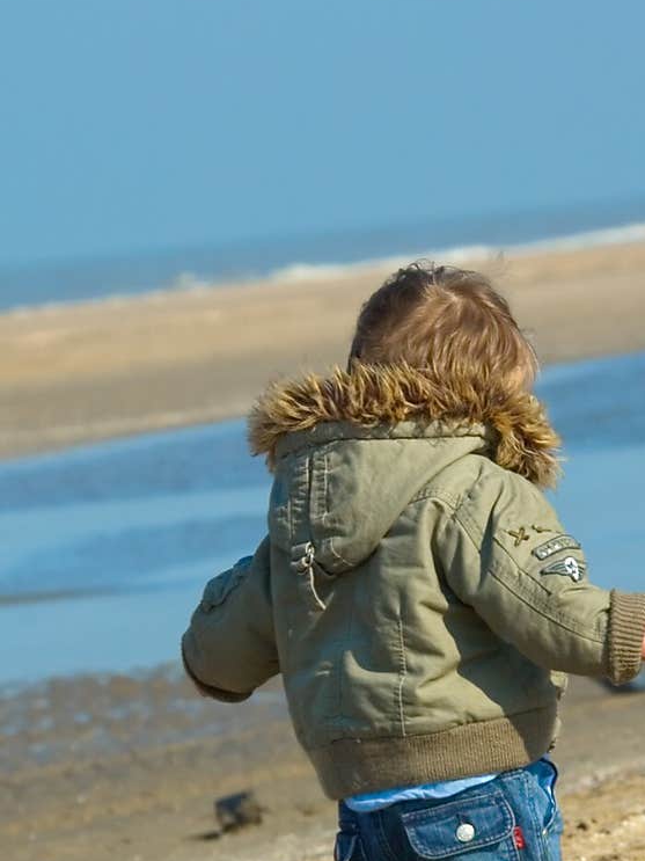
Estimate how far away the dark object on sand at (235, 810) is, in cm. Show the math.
Edges: (214, 818), (262, 806)
Actual size ~ 23.2 cm
Size in pixels = sqrt((262 - 214)**2 + (818 - 806)**2) = 49 px
Focal length ~ 4260 px
Distance from the camera = focal length * actual size / size in pixels = 4260 * 23.2 / 49 = 2017.0 cm
